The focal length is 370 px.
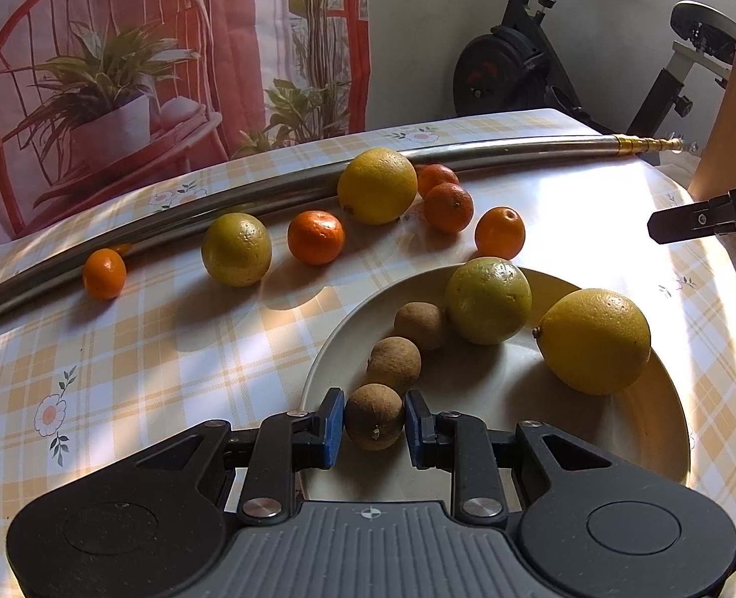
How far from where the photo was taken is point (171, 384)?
0.622 ft

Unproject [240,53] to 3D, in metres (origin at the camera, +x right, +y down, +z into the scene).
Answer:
(-0.243, -0.471, 0.571)

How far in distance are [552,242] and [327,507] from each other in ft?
0.917

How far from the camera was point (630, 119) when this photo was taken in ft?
2.950

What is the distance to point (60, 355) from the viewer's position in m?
0.198

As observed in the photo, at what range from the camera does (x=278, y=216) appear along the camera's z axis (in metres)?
0.291

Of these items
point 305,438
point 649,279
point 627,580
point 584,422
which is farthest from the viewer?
point 649,279

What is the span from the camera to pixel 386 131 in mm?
431

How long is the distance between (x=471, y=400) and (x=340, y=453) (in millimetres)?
72

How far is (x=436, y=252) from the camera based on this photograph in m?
0.265

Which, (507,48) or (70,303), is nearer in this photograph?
(70,303)

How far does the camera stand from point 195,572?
0.040 m

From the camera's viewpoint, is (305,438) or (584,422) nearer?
(305,438)

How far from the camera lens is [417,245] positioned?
0.269 metres

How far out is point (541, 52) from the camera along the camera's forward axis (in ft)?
2.848

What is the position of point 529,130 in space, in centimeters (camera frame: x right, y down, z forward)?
(22.5, -23.8, 45.0)

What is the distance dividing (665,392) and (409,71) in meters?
1.462

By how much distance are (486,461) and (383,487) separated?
90 mm

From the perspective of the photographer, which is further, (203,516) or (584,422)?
(584,422)

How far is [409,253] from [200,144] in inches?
21.23

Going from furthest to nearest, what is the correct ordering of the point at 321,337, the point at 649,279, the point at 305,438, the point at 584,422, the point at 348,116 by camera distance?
the point at 348,116
the point at 649,279
the point at 321,337
the point at 584,422
the point at 305,438

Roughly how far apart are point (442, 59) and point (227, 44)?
1046 mm

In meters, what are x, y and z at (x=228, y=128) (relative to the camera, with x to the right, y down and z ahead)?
(-0.276, -0.337, 0.647)
